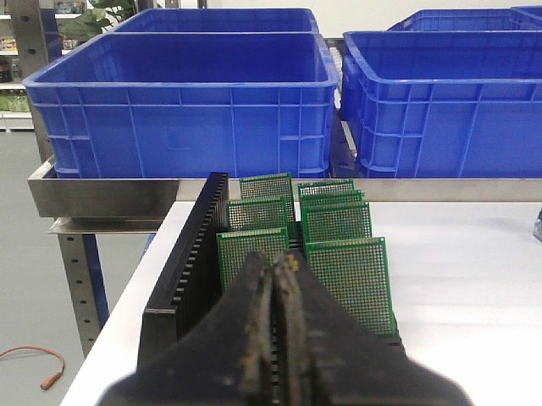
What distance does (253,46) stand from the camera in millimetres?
772

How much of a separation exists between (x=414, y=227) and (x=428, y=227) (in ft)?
0.059

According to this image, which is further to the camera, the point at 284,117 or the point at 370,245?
the point at 284,117

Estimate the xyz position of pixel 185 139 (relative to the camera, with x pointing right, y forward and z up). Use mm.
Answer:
(-115, 560, 63)

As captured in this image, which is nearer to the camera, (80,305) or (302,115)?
(302,115)

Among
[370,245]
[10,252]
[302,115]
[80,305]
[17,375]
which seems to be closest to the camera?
[370,245]

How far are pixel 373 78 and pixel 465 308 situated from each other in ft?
0.962

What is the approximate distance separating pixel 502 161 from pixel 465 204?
2.97 inches

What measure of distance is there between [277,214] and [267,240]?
0.191 feet

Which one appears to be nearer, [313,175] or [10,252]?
[313,175]

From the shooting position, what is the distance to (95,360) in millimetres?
353

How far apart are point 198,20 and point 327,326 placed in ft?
3.334

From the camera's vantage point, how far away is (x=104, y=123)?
1.800 feet

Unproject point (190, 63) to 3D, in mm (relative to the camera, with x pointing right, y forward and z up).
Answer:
(-152, 784, 229)

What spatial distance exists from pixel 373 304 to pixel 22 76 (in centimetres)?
63.2

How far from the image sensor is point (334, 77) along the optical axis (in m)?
0.544

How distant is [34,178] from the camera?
0.593 m

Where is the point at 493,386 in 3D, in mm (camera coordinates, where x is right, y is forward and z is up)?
(172, 326, -155)

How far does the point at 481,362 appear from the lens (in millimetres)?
347

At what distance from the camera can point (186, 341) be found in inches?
2.77

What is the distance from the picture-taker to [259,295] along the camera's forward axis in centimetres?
8.8

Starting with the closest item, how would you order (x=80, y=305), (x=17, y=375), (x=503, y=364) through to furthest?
(x=503, y=364)
(x=80, y=305)
(x=17, y=375)

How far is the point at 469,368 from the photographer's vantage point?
34.2 cm
